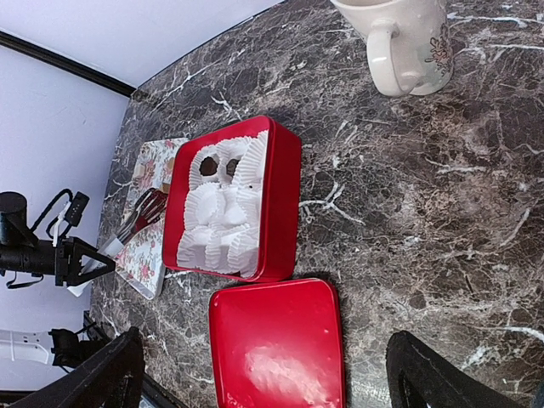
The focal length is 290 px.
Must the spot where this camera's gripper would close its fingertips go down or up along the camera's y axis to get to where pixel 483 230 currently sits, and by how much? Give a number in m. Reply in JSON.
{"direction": "up", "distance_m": 0.029}

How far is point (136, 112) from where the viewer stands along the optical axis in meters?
0.741

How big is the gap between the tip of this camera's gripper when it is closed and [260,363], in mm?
260

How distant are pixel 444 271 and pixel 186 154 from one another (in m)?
0.372

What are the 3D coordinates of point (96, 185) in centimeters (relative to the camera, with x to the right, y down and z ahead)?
(-50.8, -5.7, 78.4)

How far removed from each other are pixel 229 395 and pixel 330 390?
15.2 centimetres

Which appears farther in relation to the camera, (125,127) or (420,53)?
(125,127)

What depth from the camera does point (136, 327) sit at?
514 millimetres

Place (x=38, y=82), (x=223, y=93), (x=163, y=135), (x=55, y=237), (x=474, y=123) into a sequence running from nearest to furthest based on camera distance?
(x=474, y=123), (x=55, y=237), (x=223, y=93), (x=163, y=135), (x=38, y=82)

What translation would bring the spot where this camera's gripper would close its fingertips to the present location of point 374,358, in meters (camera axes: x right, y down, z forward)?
(0.105, 0.094, 0.143)

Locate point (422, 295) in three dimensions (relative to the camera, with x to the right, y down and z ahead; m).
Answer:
(0.141, 0.081, 0.225)

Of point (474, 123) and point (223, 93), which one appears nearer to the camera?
point (474, 123)

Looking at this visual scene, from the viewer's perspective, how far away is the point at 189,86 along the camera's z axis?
57.2 cm

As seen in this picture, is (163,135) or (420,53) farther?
(163,135)

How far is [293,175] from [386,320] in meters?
0.185

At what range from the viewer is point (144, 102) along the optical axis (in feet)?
2.369

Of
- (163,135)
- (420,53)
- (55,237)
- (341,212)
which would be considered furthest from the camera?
(163,135)

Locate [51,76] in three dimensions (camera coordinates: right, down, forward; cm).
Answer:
(-64.2, -38.8, 65.9)

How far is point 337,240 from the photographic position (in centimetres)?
29.3

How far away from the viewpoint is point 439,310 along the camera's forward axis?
212 mm

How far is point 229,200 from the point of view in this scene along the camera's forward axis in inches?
15.28

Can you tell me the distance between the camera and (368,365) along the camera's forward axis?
239 millimetres

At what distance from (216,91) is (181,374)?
0.489m

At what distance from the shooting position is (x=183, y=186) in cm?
42.9

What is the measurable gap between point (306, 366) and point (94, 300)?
66.7cm

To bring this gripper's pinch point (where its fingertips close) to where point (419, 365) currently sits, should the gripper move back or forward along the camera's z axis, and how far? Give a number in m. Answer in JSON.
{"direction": "back", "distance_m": 0.024}

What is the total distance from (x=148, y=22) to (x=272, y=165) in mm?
532
